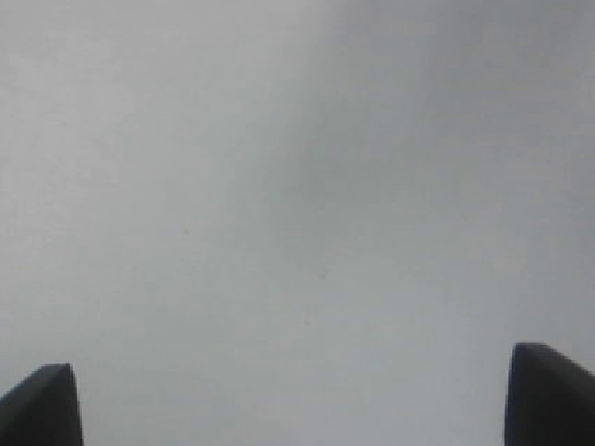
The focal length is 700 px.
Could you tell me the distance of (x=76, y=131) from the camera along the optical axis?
26.9cm

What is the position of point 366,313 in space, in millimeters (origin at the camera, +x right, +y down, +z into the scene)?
(29, 38, 299)

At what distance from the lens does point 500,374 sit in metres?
0.312

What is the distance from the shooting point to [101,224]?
0.279 m

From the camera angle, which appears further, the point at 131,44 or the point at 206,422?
the point at 206,422

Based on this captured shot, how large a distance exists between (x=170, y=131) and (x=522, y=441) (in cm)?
19.3

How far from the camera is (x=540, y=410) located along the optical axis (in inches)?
4.14

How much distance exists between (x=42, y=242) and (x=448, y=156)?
16.6 centimetres

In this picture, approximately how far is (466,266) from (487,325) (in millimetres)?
29

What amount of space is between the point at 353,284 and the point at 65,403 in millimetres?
194

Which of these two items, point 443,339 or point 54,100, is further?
point 443,339

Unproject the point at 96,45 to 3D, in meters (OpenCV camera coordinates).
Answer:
(-0.075, -0.066, 0.260)

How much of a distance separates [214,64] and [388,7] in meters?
0.069

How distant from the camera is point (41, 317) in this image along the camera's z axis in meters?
0.289

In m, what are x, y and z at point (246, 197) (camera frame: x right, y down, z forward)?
(-0.020, -0.010, 0.281)

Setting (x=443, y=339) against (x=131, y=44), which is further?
(x=443, y=339)

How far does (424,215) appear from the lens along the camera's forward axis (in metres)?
0.289

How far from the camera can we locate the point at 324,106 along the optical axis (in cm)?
27.3

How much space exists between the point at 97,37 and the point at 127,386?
14.5 centimetres

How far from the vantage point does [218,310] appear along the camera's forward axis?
0.294m

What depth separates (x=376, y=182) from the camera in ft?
0.930
